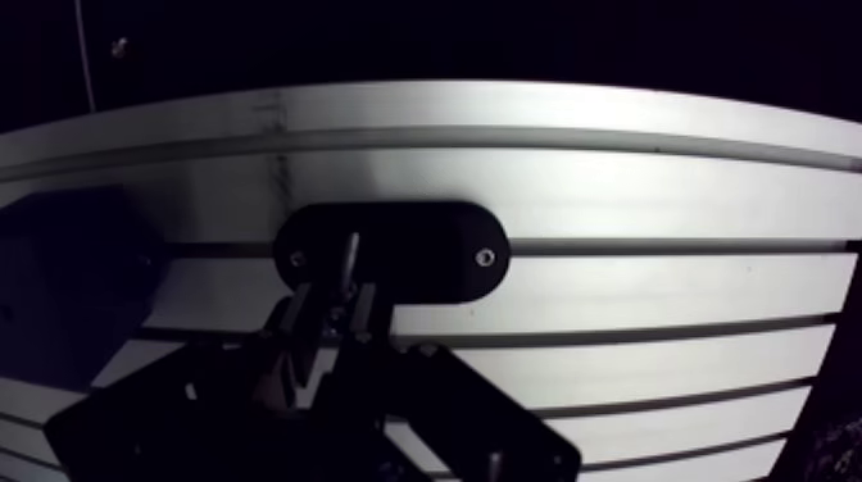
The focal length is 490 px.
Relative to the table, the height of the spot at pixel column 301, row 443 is 138 mm.
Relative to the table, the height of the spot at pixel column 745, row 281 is 0 mm.
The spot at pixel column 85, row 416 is 135 mm above the table.
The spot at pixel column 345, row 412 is 127 mm above the table.
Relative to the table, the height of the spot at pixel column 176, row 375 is 112 mm.
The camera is 205 mm above the table.
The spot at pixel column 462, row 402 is 116 mm above the table.
